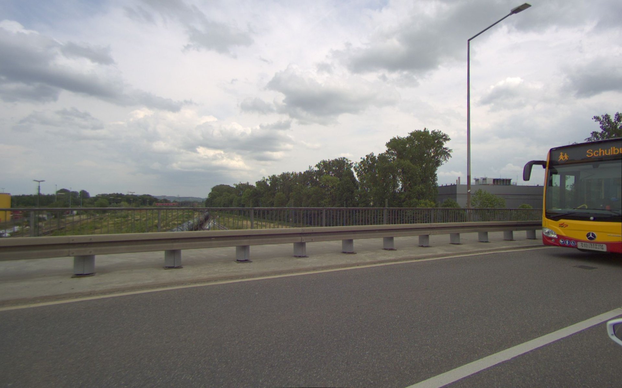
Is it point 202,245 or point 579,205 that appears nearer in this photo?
point 202,245

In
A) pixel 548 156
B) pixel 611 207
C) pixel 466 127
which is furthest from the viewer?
pixel 466 127

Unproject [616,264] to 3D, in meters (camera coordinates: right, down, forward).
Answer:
(6.89, 1.48, 7.26)

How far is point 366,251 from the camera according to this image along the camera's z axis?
755cm

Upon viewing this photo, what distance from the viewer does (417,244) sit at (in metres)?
8.82

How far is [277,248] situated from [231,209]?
248 centimetres

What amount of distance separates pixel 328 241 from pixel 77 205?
6143 millimetres

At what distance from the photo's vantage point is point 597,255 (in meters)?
8.37

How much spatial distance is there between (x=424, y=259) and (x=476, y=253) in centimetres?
196

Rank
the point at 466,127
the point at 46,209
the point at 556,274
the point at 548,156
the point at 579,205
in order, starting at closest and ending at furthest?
the point at 556,274
the point at 46,209
the point at 548,156
the point at 579,205
the point at 466,127

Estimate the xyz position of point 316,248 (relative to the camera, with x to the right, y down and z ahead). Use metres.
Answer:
(0.07, 1.20, 7.62)

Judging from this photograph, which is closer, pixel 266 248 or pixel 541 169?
pixel 266 248

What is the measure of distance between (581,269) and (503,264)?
1453 millimetres

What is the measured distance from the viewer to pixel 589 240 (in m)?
8.32

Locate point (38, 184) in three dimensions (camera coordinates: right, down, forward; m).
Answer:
(-34.02, -1.40, 39.40)

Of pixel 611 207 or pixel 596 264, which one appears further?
pixel 611 207

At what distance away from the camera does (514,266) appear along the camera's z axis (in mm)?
6758

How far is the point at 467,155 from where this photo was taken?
48.0 feet

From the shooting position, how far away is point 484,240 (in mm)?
9932

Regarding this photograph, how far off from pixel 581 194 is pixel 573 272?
5119 mm

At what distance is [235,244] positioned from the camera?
792 centimetres

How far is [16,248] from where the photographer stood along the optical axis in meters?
4.53

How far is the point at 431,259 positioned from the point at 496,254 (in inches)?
87.7
